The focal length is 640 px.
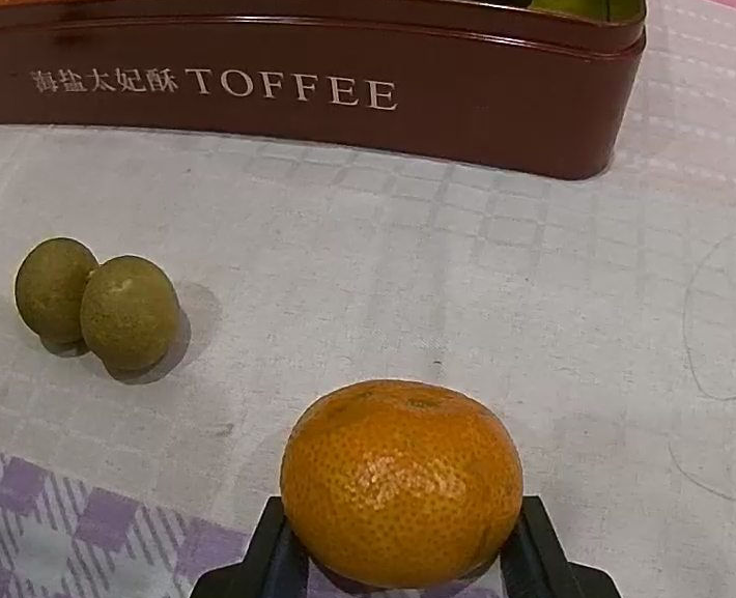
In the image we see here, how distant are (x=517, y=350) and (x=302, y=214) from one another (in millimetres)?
67

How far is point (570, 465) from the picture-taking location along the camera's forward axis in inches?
5.00

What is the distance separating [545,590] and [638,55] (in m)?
0.12

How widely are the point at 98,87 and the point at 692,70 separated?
19.9 centimetres

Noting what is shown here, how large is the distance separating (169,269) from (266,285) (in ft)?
0.09

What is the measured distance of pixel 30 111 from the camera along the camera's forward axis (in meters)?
0.19

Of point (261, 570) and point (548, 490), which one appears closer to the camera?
point (261, 570)

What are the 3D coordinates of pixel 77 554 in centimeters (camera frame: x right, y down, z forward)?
(-6.5, 5.5, 12.2)

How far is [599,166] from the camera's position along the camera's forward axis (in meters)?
0.17

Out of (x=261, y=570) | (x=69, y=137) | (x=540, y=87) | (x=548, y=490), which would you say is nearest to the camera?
(x=261, y=570)

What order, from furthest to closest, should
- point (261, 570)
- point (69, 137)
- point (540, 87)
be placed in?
point (69, 137) → point (540, 87) → point (261, 570)

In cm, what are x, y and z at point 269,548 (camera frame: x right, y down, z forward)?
(-1.6, 4.0, 9.7)

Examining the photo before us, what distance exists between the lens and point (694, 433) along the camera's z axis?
129 mm

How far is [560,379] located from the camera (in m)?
0.14

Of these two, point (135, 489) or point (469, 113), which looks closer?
point (135, 489)

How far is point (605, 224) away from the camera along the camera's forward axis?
16.1 centimetres

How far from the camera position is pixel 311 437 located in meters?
0.10

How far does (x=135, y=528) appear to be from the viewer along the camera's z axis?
12.5 cm

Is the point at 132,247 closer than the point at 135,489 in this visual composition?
No

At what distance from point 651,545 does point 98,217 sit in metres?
0.17

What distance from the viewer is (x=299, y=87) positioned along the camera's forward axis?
0.17 m

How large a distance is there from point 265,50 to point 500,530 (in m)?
0.13

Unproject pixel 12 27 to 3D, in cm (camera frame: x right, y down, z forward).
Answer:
(-11.0, -8.6, 16.3)
